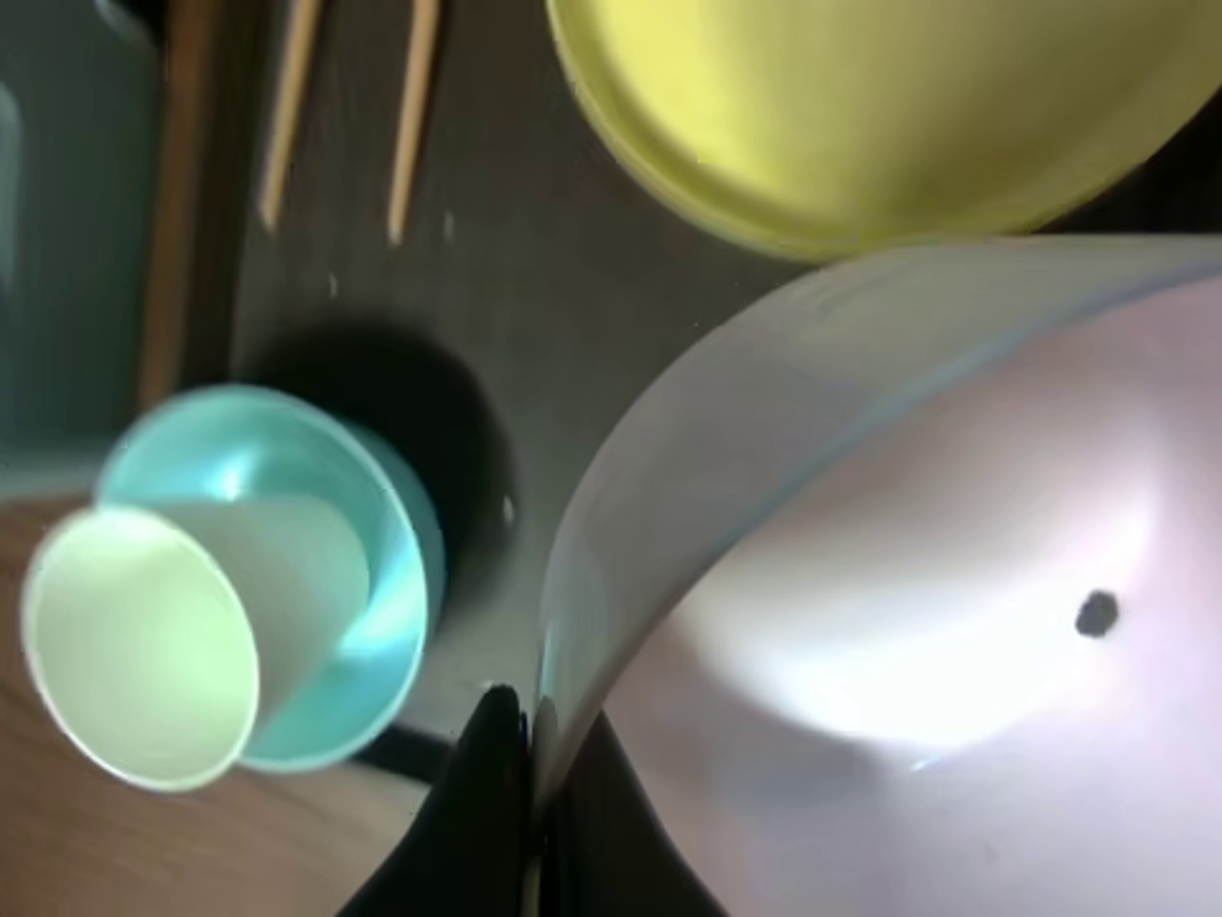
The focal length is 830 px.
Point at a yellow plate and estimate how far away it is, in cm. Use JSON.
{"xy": [836, 126], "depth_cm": 23.5}
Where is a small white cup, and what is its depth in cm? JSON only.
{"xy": [192, 602], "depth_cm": 24.4}
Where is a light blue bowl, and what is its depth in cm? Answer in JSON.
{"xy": [232, 444], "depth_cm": 28.4}
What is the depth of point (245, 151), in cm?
28.6
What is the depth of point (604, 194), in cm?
25.7
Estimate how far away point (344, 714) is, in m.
0.271
